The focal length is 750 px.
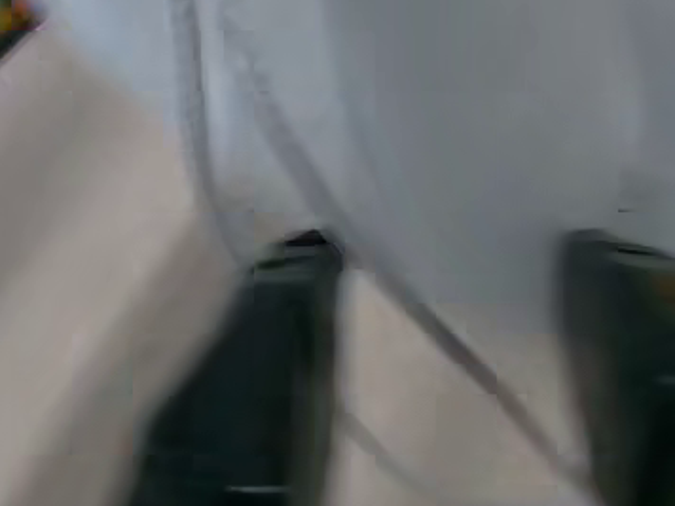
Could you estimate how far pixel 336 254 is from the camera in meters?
0.090

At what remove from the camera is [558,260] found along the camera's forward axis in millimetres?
94

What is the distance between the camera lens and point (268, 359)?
2.70 inches

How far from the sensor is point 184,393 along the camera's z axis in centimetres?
6.6

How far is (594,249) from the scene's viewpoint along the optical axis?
8.6 centimetres

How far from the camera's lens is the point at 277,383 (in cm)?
6.6

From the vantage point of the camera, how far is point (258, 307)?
0.248 ft
